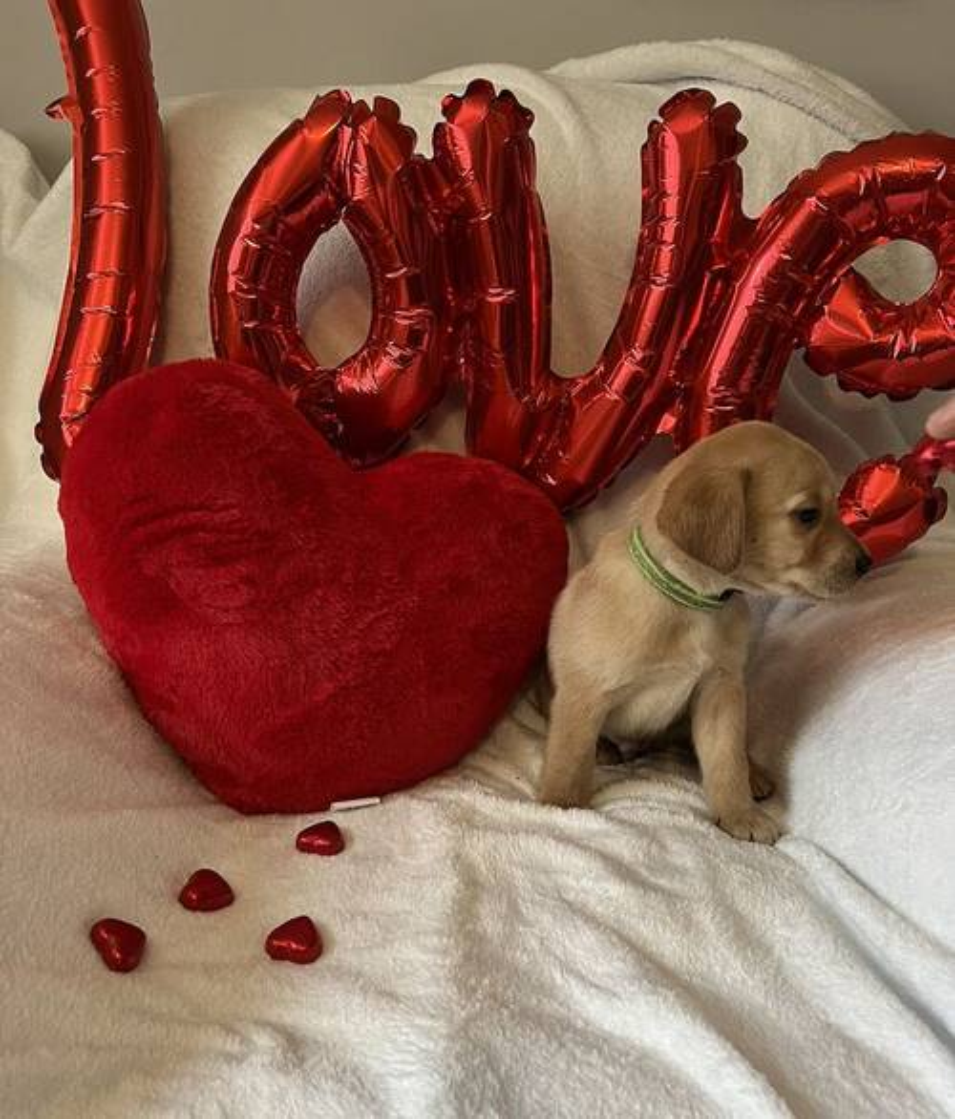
Kindly provide the distance between the yellow labrador puppy at (694, 613) and the red foil balloon at (518, 287). No need to be exact.
About 0.3 metres.
Where along the depth axis is the yellow labrador puppy at (694, 613), counting from the camera? No need to be exact.
About 1.4 metres.
how about pixel (107, 759), is it farther than 0.6 metres from the camera
(yes/no)
Yes.
I want to know how far the red foil balloon at (518, 287) is from the camera. No need to be exact.
About 1.5 metres.
Would you say pixel (258, 472) sits under 3.1 metres away from the camera? (yes/no)
Yes.
